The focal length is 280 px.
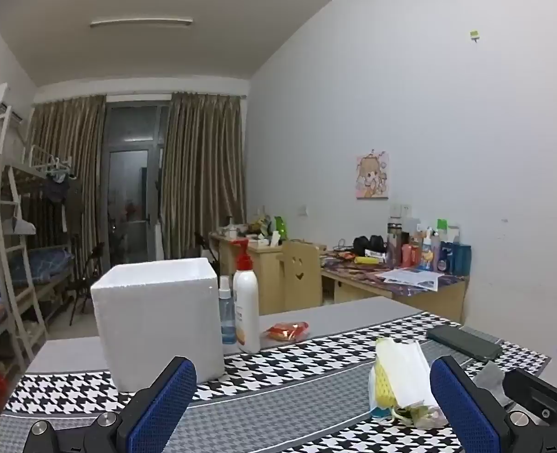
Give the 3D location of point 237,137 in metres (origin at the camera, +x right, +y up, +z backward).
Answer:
(-0.627, 1.320, -4.044)

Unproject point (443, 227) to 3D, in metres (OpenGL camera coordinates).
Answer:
(0.818, 0.023, -1.250)

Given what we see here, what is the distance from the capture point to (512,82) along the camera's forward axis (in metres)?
0.862

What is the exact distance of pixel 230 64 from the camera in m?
3.565

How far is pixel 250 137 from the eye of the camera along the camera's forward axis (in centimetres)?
391.7

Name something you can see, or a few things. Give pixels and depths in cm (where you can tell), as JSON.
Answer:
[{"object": "white foam box", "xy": [157, 319], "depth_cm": 33.5}, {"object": "small spray bottle", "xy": [226, 314]}, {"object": "red snack packet", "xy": [285, 330], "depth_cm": 51.8}, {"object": "white pump bottle", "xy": [246, 300], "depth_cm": 46.0}]

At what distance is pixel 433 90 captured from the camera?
1.290 meters

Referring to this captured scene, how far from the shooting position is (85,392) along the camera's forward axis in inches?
11.82

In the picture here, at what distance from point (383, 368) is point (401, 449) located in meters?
0.110

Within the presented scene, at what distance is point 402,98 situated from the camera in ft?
4.930

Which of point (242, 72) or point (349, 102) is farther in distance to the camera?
point (242, 72)

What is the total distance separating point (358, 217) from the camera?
188.9 cm

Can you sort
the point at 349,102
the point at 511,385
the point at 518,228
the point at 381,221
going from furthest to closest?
the point at 349,102, the point at 381,221, the point at 518,228, the point at 511,385

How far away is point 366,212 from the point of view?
1817 millimetres

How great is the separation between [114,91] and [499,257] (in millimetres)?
4572

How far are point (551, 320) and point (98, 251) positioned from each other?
3.409m

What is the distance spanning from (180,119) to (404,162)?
3.241m

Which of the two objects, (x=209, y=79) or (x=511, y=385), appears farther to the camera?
(x=209, y=79)
